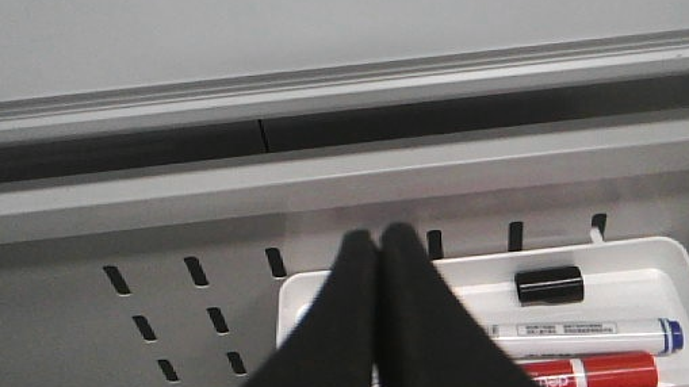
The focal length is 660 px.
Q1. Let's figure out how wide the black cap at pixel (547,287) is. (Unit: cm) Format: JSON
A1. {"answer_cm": 2}

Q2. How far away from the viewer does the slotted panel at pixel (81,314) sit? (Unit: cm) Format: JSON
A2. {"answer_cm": 36}

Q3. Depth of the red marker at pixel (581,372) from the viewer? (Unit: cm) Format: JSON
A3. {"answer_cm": 29}

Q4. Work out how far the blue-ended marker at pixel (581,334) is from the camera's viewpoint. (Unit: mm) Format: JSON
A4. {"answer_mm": 303}

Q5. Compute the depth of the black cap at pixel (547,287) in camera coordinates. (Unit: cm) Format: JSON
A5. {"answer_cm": 32}

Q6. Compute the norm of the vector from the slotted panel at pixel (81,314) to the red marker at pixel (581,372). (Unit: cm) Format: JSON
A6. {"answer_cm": 26}

